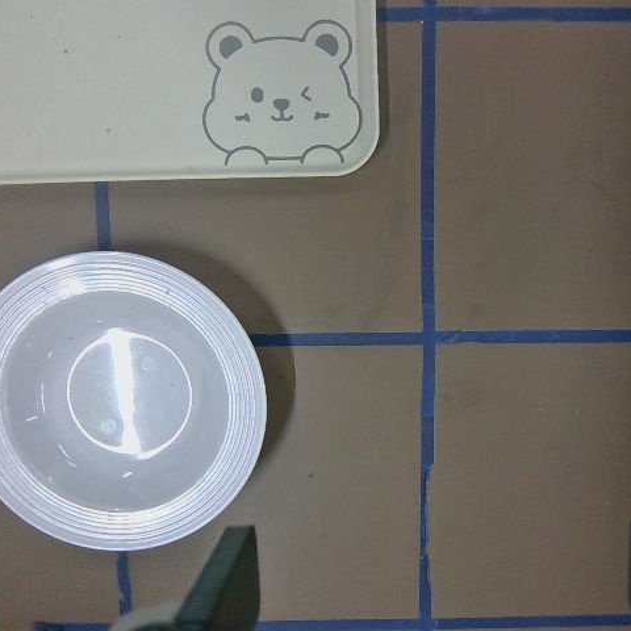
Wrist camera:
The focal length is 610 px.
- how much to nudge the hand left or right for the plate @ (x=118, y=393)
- Should be 22.4 centimetres left.
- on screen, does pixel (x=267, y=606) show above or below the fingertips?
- Pixel (x=267, y=606) appears below the fingertips in the image.
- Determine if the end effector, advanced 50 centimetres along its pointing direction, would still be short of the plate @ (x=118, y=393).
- no
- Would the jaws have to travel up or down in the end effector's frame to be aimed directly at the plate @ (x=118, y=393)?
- You'd move down.
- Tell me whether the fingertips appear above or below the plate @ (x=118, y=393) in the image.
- In the image, the fingertips are below the plate @ (x=118, y=393).
